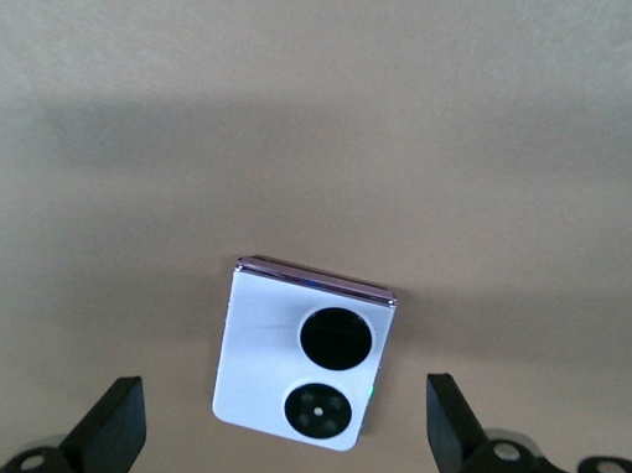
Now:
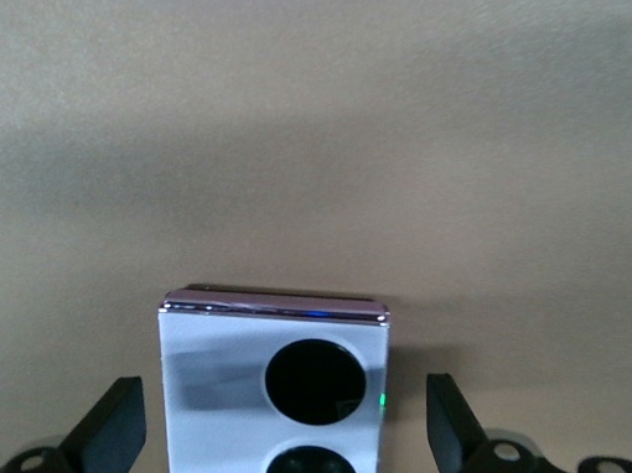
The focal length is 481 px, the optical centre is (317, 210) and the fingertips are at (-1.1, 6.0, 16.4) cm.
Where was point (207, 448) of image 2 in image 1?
[247, 374]
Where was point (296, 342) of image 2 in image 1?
[328, 308]
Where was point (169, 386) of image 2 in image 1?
[230, 325]
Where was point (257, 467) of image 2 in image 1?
[280, 394]
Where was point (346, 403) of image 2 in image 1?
[354, 357]
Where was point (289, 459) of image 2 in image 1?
[305, 392]
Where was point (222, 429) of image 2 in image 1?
[261, 362]
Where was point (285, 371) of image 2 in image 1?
[315, 327]
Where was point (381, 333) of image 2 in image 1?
[389, 313]
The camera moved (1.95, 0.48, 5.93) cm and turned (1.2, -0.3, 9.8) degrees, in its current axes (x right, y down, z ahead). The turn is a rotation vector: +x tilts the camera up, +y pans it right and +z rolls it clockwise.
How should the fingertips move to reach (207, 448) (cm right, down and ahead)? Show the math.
Match in image 1: (247, 374)
Lens distortion: small
With the camera's turn undone = (247, 374) rotated by (-1.2, 0.3, -9.8) degrees = (279, 395)
Parallax in x = 279 - 207 = 72 px
Pixels from centre = 279 - 317 = -38 px
Depth = (focal length * move right - pixels from centre * move ahead) / parallax = (481 * 1.95 - (-38) * 5.93) / 72 = (937.95 - (-225.34)) / 72 = 1163.29 / 72 = 16.2 cm
Right of the camera = (x - centre x) * depth / focal length = (207 - 317) * 16.2 / 481 = -3.7 cm
Down from the camera = (y - centre y) * depth / focal length = (448 - 210) * 16.2 / 481 = 8.0 cm
Offset = (right, down, depth) - fingertips = (-3.7, 8.0, 16.2) - (-1.1, 6.0, 16.4) = (-2.6, 2.0, -0.2) cm
Between the fingers? no
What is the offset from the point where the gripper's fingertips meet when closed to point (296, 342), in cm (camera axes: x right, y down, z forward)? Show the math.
Match in image 1: (328, 308)
Lens distortion: small
With the camera's turn undone = (328, 308) rotated by (-1.2, 0.3, -9.8) degrees = (348, 315)
Parallax in x = 348 - 296 = 52 px
Pixels from centre = 348 - 317 = 31 px
Depth = (focal length * move right - pixels from centre * move ahead) / parallax = (481 * 1.95 - 31 * 5.93) / 52 = (937.95 - 183.83) / 52 = 754.12 / 52 = 14.5 cm
Right of the camera = (x - centre x) * depth / focal length = (296 - 317) * 14.5 / 481 = -0.6 cm
Down from the camera = (y - centre y) * depth / focal length = (342 - 210) * 14.5 / 481 = 4.0 cm
Offset = (right, down, depth) - fingertips = (-0.6, 4.0, 14.5) - (-1.1, 6.0, 16.4) = (0.5, -2.0, -1.9) cm
Between the fingers? no
